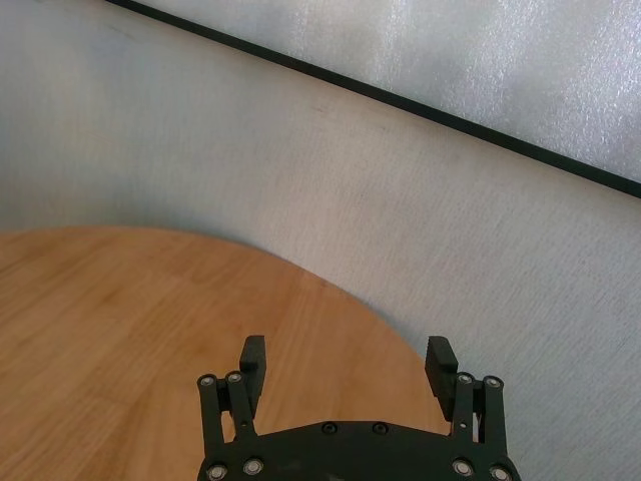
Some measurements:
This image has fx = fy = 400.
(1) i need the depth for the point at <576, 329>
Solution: 0.416 m.
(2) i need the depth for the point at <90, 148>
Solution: 0.641 m.
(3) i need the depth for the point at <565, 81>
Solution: 0.332 m.
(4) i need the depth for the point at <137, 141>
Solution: 0.593 m.
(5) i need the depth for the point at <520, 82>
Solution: 0.346 m.
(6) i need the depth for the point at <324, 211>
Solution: 0.498 m.
